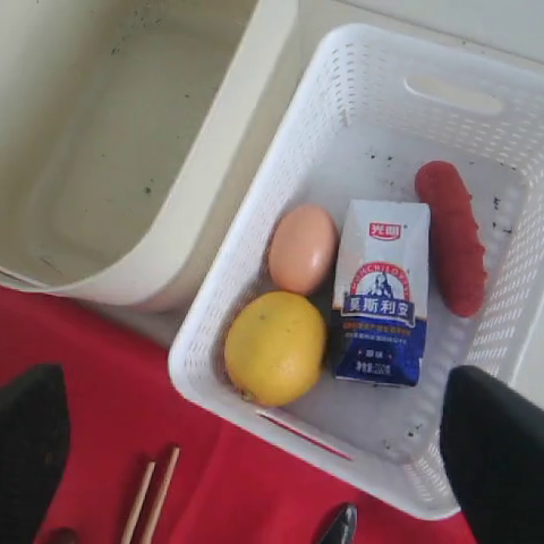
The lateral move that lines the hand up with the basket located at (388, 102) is 84 mm right.
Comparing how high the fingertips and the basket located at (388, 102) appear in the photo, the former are lower.
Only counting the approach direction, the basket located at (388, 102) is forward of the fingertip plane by 253 mm.
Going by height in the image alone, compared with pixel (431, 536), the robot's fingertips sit higher.
